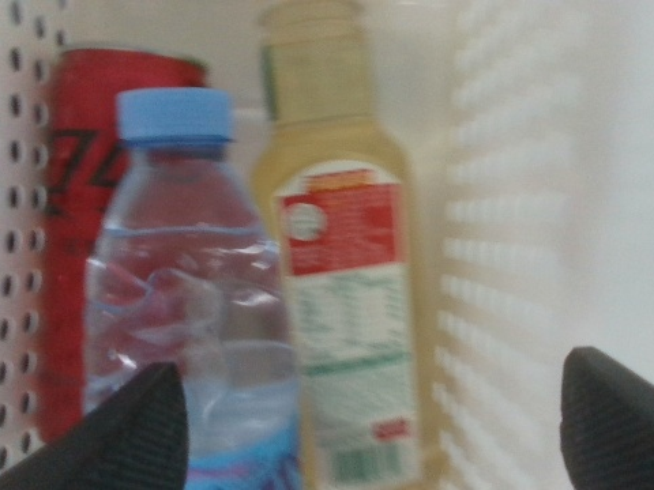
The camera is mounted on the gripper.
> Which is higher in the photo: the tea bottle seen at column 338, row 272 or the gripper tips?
the tea bottle seen at column 338, row 272
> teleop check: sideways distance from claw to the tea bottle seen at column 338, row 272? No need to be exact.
1 cm to the left
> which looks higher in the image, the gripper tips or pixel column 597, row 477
the gripper tips
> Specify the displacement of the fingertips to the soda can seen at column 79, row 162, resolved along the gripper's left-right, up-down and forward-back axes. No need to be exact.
10 cm to the left, then 2 cm up, then 12 cm forward
